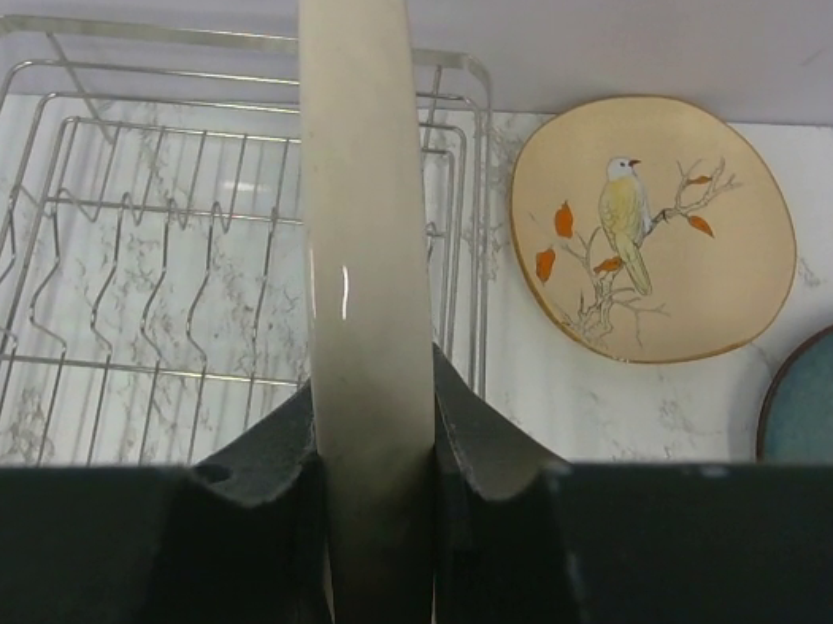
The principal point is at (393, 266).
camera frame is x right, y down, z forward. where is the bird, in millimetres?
(168, -41, 450)
